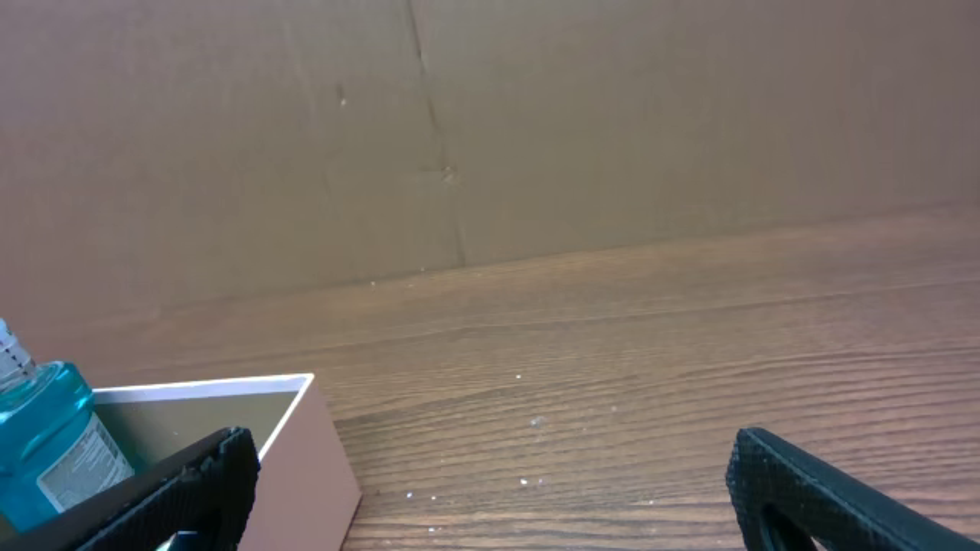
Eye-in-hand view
Centering the claw on the bottle at column 63, row 459 means moving it 23.2 cm left and 13.4 cm down.
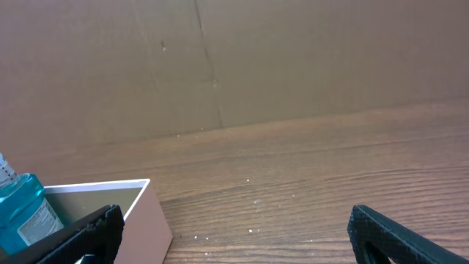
Centering the claw on the bottle at column 30, row 221 means moving it 23.2 cm left and 13.5 cm down.
